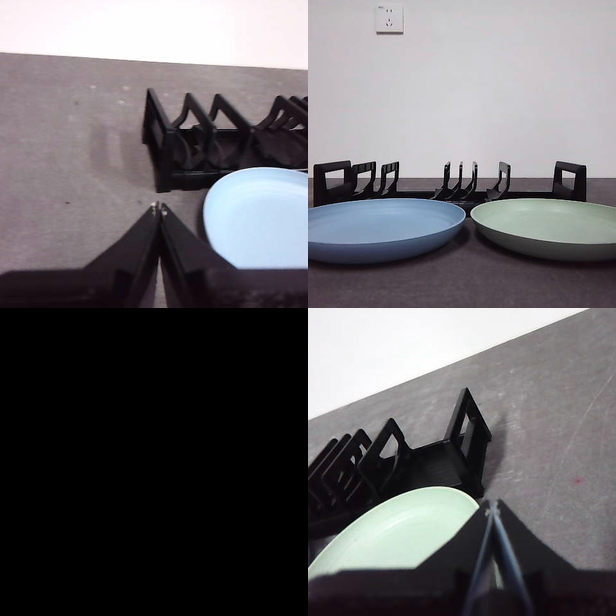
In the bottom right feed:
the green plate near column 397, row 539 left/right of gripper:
left
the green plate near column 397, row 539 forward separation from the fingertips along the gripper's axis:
14.2 centimeters
